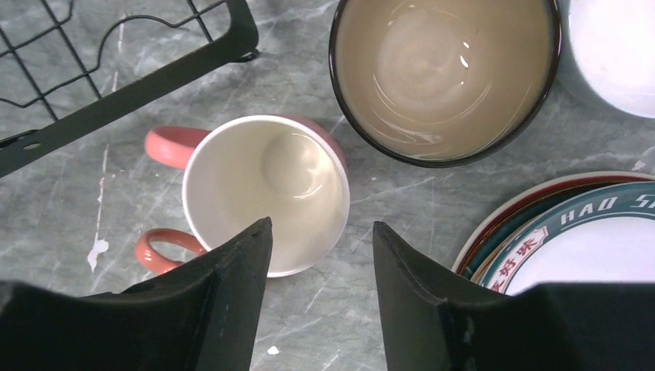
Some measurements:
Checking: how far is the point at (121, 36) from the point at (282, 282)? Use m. 0.23 m
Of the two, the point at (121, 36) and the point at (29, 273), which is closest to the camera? The point at (121, 36)
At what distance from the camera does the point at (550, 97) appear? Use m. 0.24 m
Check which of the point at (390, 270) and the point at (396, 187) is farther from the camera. The point at (396, 187)
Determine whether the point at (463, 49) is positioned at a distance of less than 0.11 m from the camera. No
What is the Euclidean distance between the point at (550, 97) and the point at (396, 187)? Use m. 0.13 m
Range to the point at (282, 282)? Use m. 0.29 m
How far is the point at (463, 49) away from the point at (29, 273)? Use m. 0.40 m
